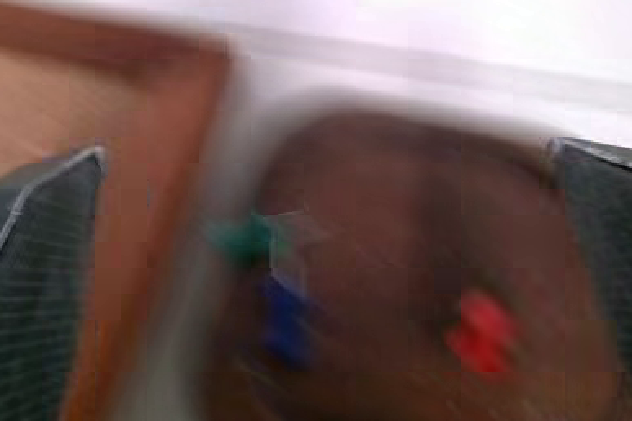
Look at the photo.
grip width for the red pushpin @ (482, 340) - 0.01 m
